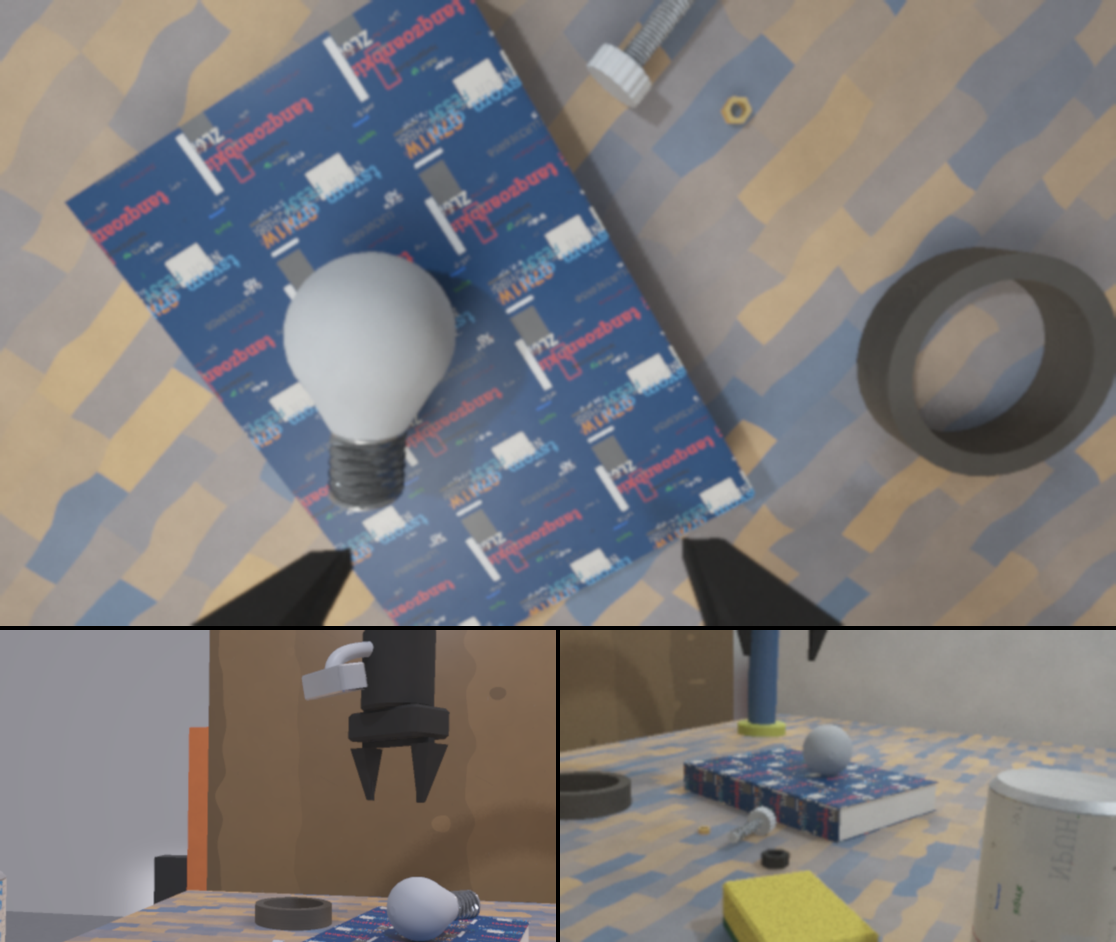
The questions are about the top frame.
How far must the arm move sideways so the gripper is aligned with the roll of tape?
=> Looks like 22.5 cm to the right.
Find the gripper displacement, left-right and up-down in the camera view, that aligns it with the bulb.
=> 4.7 cm to the left and 1.5 cm up should do it.
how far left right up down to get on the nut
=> It needs 8.2 cm to the right and 9.4 cm up.
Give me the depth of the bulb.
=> Around 16.4 cm.
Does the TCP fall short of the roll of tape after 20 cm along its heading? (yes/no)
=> No.
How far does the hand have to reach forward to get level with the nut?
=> The nut: 15.2 cm.
